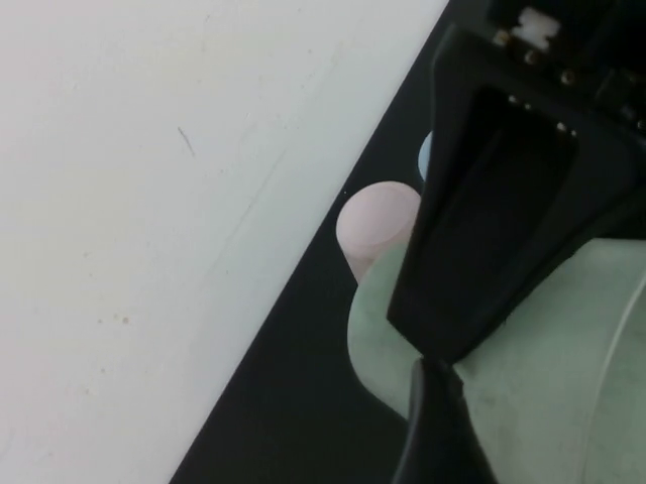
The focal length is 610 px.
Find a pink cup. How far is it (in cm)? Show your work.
Location: (373, 216)
Edges: (342, 249), (415, 190)
Span in the image = sqrt((415 - 342)^2 + (249 - 190)^2) = 94 px
Real span: about 6.1 cm
Distance = focal length * real span / span in the image = 610 * 6.1 / 94 = 39.6 cm
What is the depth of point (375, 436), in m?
0.473
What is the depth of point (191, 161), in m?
0.507
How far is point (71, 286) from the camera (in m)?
0.450
